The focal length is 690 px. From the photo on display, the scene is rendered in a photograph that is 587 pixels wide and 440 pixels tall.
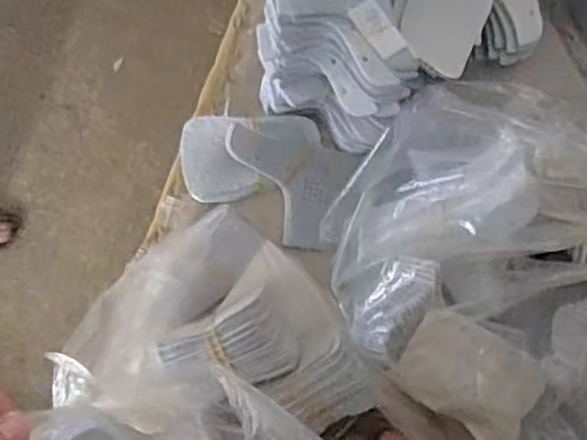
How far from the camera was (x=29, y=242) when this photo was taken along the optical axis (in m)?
1.443

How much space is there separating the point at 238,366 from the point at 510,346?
187mm

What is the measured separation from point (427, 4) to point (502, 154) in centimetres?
15.0

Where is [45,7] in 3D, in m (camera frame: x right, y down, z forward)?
(-0.568, -0.487, 1.585)

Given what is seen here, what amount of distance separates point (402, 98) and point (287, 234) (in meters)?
0.147

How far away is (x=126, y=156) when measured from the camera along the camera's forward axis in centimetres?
148.5

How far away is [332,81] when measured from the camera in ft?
1.690

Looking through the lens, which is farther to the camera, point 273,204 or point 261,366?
point 273,204

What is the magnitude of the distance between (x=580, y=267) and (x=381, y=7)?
222 mm

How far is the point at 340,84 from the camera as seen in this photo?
1.691 ft

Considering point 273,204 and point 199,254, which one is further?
point 273,204

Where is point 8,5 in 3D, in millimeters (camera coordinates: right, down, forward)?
(-658, -495, 1597)

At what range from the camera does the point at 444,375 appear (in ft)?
1.483

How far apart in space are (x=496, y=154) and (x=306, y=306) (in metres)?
0.174

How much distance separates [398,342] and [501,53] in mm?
281

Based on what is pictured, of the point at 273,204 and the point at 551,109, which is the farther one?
the point at 273,204

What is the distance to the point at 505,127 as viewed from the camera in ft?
1.564

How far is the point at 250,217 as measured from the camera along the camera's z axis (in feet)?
1.884

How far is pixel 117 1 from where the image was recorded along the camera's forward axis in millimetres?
1563

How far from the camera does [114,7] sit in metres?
1.562

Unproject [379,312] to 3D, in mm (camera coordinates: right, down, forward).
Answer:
(56, 61, 448)
